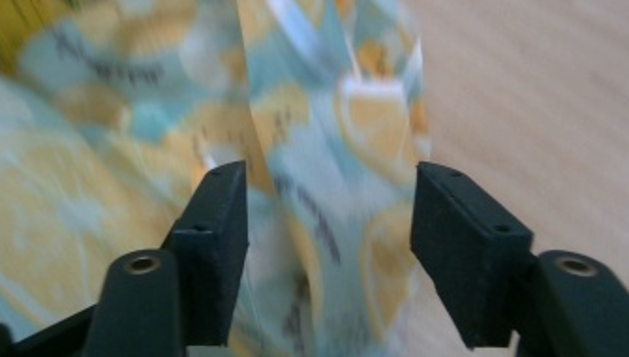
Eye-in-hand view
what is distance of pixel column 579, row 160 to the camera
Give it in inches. It's roughly 7.3 inches from the lens.
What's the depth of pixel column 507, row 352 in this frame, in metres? About 0.141 metres.
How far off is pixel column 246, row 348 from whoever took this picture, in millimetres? Depth: 131 millimetres.
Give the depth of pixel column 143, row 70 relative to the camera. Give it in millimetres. Around 169 millimetres.
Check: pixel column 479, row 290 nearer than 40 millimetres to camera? no
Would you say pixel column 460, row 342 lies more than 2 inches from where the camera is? yes
